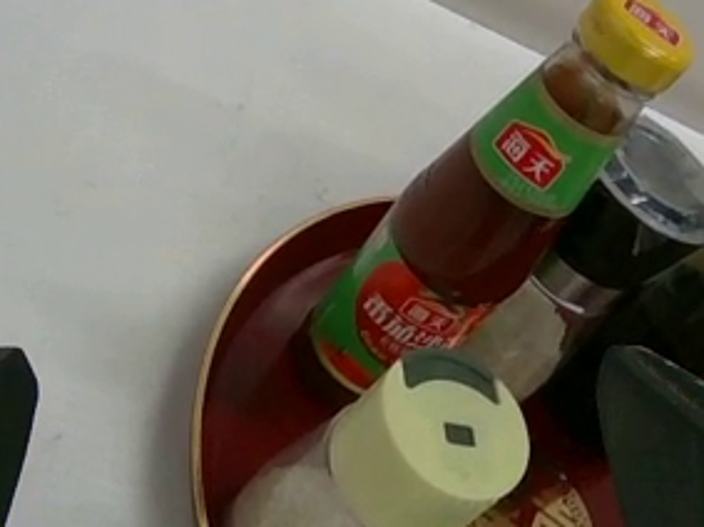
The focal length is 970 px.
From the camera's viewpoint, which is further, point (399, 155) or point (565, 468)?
point (399, 155)

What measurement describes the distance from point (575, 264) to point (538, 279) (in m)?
0.018

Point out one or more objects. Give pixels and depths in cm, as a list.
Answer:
- cream-capped bottle [399,476]: 25.2 cm

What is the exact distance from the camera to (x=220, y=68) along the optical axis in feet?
1.578

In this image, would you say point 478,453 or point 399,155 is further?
point 399,155

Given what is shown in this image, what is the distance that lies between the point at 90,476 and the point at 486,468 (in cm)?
14.0

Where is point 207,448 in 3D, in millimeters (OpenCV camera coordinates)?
(-51, 65, 341)

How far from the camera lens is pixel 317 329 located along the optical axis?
37.3 cm

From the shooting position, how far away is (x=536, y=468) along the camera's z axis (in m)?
0.414

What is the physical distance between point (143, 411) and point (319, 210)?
0.144m

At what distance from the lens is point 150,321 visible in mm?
370

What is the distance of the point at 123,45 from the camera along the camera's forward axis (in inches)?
17.97

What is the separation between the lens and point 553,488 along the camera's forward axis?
412 mm

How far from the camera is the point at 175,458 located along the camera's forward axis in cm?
34.2

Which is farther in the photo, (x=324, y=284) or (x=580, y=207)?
(x=324, y=284)

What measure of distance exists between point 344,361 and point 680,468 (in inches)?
9.91

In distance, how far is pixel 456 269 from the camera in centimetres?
32.0

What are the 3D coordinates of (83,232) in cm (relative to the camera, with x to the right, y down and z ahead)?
(-10.6, -1.2, 38.1)
